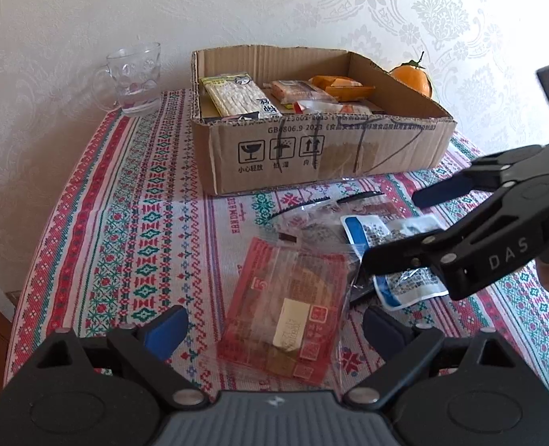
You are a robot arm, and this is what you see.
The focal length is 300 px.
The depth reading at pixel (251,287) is 16cm.
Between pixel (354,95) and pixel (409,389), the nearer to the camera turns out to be pixel (409,389).
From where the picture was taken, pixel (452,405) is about 5cm away.
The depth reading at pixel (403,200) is 26cm.
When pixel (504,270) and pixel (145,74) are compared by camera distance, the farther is pixel (145,74).
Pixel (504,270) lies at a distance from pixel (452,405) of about 7cm.
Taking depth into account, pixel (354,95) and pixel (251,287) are 32cm apart.
